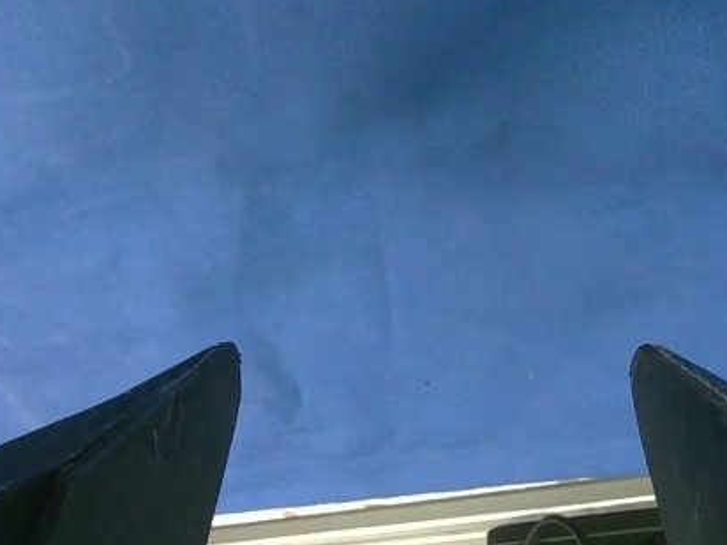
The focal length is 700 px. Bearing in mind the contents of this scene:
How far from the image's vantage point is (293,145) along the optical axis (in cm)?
17.4

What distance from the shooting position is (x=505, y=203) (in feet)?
0.595

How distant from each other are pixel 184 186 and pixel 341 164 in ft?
0.140

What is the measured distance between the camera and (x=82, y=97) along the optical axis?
170 mm

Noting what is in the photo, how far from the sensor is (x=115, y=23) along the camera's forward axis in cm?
15.5

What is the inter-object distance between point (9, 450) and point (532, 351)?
0.167 m

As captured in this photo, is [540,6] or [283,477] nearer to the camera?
[540,6]

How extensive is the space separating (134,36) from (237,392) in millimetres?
80

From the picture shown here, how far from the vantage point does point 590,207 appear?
178 mm

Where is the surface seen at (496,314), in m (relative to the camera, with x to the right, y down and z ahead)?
(0.042, 0.013, 0.216)

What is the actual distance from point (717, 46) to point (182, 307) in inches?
6.75

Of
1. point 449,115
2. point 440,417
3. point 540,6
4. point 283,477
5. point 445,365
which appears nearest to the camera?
point 540,6

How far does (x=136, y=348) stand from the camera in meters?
0.254

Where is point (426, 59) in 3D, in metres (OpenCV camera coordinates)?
(0.014, -0.047, 0.152)

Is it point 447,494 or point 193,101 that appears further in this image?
point 447,494

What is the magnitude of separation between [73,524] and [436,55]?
0.370ft

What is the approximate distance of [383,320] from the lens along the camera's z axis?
0.226m

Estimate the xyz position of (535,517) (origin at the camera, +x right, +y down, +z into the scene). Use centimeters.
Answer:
(8.3, 11.9, 32.8)

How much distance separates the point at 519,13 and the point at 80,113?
0.106 meters

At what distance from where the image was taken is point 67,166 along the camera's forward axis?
18.7 centimetres

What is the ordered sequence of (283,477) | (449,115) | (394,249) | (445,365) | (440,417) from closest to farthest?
(449,115) < (394,249) < (445,365) < (440,417) < (283,477)

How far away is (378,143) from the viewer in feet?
0.562

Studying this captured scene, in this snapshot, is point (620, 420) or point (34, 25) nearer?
point (34, 25)
